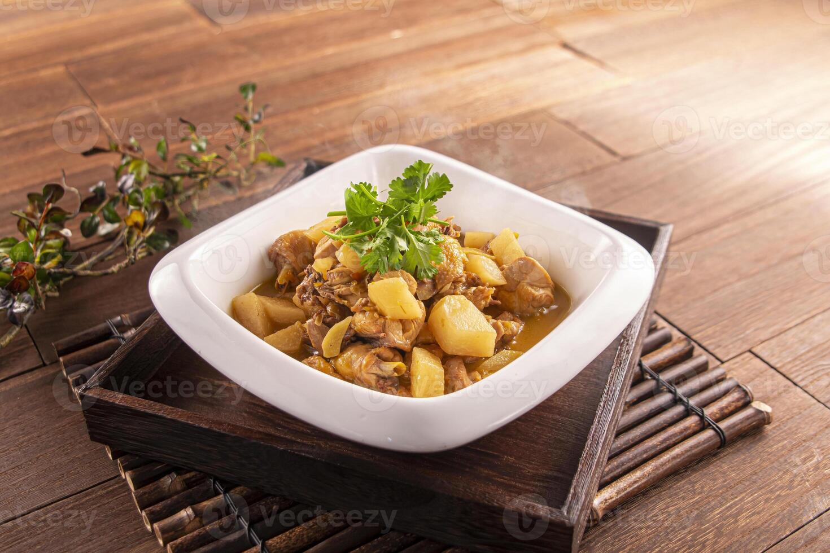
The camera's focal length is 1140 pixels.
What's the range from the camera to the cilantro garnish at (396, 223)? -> 55.4cm
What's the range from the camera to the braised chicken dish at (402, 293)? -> 52.8cm
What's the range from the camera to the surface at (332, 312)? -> 55.4cm
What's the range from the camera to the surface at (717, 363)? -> 63.6cm
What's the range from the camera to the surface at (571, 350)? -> 51.6cm
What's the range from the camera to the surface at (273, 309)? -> 57.4cm
